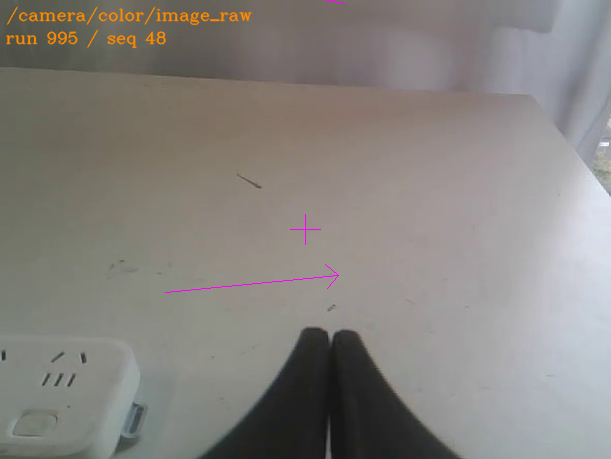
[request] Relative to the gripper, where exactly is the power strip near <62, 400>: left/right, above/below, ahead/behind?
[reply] Left by 12.2 centimetres / down by 8.6 centimetres / forward by 9.4 centimetres
